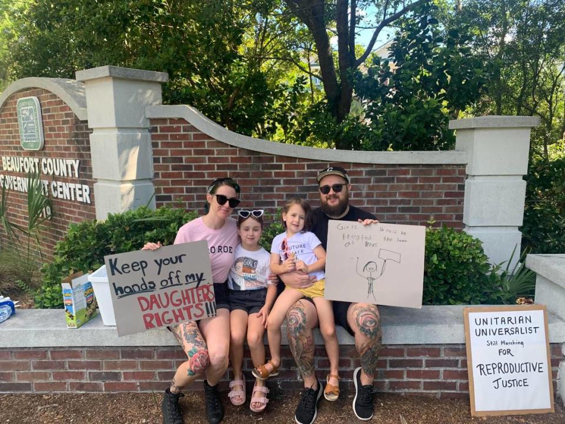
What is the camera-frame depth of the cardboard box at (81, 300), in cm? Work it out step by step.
Edges: (76, 273), (82, 325)
True size across the line of sight ~ 32.9 cm
Apparent size = sqrt((82 - 76)**2 + (325 - 273)**2) = 52 px
Focal length ~ 440 px
Distance from the camera = focal length * true size / apparent size = 440 * 32.9 / 52 = 278.4 cm
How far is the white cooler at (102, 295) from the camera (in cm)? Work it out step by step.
Edges: (96, 269), (108, 326)
True size across the line of sight ~ 35.8 cm
Apparent size = sqrt((108 - 96)**2 + (326 - 269)**2) = 58 px
Distance from the camera = focal length * true size / apparent size = 440 * 35.8 / 58 = 271.6 cm
